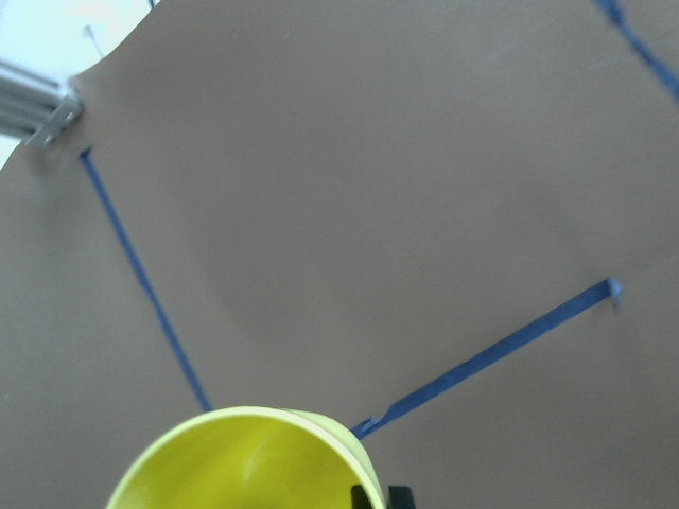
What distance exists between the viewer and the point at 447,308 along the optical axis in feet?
1.100

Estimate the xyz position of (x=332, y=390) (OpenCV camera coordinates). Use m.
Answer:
(-0.006, 0.103, 0.365)

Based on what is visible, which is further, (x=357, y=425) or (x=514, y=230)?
(x=357, y=425)

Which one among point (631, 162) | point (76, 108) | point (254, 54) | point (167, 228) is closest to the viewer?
point (631, 162)

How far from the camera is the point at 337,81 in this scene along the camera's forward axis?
371 mm

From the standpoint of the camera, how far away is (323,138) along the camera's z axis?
37.4 centimetres

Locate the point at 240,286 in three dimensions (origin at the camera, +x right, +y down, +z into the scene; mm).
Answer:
(-82, 28, 398)

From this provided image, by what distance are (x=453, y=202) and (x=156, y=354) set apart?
28.4cm

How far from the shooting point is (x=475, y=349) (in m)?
0.328

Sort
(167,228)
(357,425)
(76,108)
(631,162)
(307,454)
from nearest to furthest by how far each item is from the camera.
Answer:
(307,454) → (631,162) → (357,425) → (167,228) → (76,108)

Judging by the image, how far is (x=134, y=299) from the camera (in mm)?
440

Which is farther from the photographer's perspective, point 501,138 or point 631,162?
point 501,138

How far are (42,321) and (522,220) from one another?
17.80 inches

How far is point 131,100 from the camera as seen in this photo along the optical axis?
44.7cm

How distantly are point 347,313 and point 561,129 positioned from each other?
0.623ft

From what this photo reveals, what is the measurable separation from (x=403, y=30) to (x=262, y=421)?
285 mm

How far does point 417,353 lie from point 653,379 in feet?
0.464

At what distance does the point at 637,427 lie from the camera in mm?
291

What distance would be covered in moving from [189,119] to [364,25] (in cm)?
16.7

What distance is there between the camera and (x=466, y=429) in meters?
0.328

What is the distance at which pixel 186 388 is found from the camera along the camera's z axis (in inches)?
16.36

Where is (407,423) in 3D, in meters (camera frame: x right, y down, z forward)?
(0.047, 0.120, 0.343)

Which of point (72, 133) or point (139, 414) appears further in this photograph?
point (72, 133)
